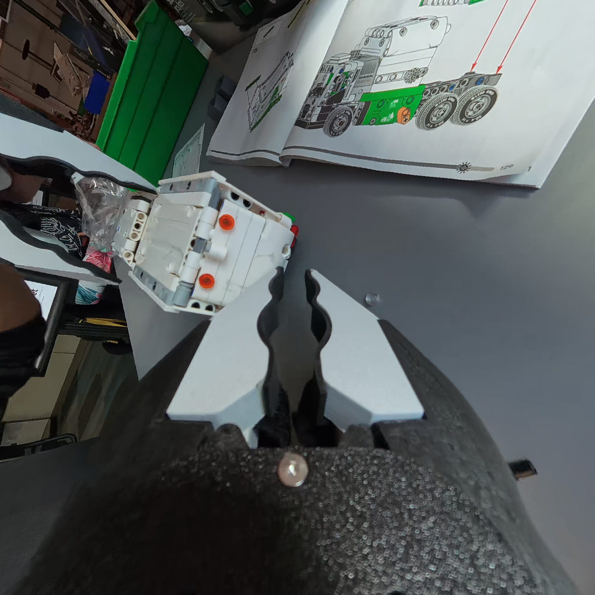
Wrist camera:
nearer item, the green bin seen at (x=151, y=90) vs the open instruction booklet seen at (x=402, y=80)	the open instruction booklet
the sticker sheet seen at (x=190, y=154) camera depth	437 millimeters
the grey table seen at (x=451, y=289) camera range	127 millimeters
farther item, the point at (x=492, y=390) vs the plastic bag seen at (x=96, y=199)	the plastic bag seen at (x=96, y=199)
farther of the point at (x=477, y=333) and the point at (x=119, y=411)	the point at (x=477, y=333)
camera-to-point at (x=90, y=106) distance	2076 millimeters
